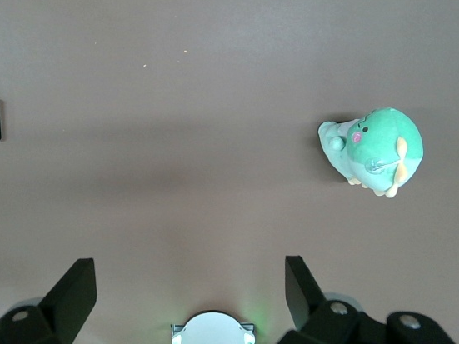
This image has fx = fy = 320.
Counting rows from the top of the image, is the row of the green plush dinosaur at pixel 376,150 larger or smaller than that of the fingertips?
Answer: smaller
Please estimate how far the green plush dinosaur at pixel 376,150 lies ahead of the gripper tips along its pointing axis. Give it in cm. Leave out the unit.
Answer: 29.1
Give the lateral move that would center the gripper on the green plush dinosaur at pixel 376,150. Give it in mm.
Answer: right 246
